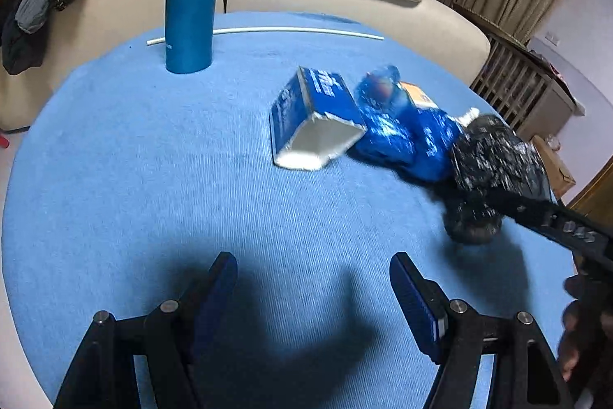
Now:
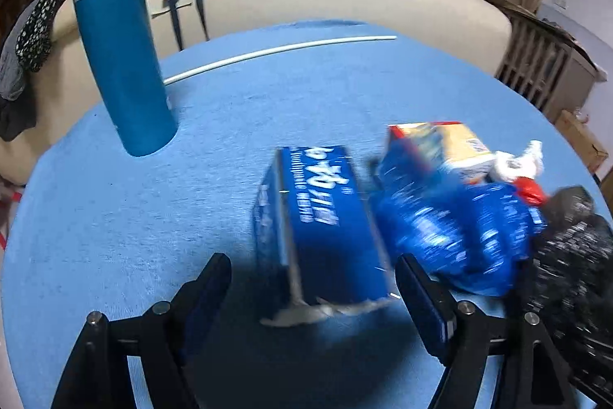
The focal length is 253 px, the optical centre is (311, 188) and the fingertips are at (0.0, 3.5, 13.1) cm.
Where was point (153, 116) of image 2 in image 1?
[200, 46]
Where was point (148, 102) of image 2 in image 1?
[201, 35]
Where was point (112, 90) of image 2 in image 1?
[178, 19]
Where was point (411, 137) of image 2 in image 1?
[379, 76]
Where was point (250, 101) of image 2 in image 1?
[269, 56]
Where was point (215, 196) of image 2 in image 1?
[243, 100]
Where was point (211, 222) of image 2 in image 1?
[241, 112]
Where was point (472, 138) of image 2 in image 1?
[423, 94]
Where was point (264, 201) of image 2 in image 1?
[286, 95]
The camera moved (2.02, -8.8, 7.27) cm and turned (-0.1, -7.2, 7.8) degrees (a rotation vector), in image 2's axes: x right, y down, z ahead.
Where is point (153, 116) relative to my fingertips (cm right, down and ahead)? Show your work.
In image 1: (200, 46)
Lens distortion: large, but it has little effect on this depth
With the camera's turn undone = (200, 46) rotated by (0.1, 7.2, -7.8) degrees = (219, 66)
Parallax in x = 219 - 153 = 66 px
Pixels from centre = 219 - 311 = -92 px
Depth = (focal length * move right - pixels from centre * move ahead) / parallax = (253 * 2.02 - (-92) * 7.27) / 66 = (511.06 - (-668.84)) / 66 = 1179.9 / 66 = 17.9 cm
Right of the camera ~ -13.5 cm
Down from the camera ~ -6.2 cm
Offset = (right, down, depth) - fingertips = (-13.5, -6.2, 17.9) - (0.0, 3.5, 13.1) = (-13.5, -9.7, 4.8) cm
Between the fingers? no
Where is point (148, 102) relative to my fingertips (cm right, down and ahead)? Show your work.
In image 1: (201, 35)
Lens distortion: large, but it has little effect on this depth
With the camera's turn undone = (201, 35) rotated by (0.1, 7.2, -7.8) degrees = (218, 55)
Parallax in x = 218 - 148 = 70 px
Pixels from centre = 218 - 311 = -93 px
Depth = (focal length * move right - pixels from centre * move ahead) / parallax = (253 * 2.02 - (-93) * 7.27) / 70 = (511.06 - (-676.11)) / 70 = 1187.17 / 70 = 17.0 cm
Right of the camera ~ -13.6 cm
Down from the camera ~ -7.2 cm
Offset = (right, down, depth) - fingertips = (-13.6, -7.2, 17.0) - (0.0, 3.5, 13.1) = (-13.6, -10.7, 3.9) cm
Between the fingers? no
